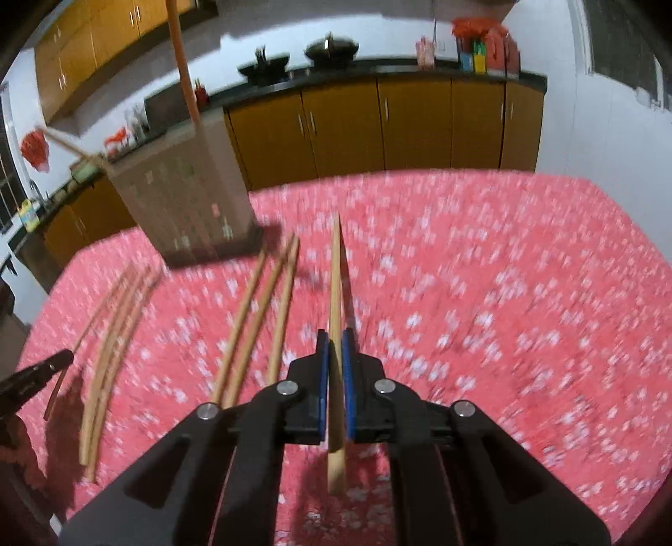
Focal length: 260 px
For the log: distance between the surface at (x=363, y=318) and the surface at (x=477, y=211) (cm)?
about 19.5 cm
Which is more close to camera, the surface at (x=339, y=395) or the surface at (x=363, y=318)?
the surface at (x=339, y=395)
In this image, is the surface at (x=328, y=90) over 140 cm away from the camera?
nope
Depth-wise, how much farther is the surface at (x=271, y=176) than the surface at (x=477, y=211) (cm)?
about 105.1 cm
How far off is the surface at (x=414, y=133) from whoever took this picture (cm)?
about 119.6 cm
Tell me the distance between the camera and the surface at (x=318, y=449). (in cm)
about 12.3 cm
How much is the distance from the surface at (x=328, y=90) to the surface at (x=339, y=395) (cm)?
about 130.7 cm
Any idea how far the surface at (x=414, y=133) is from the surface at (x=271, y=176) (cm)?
about 81.3 cm
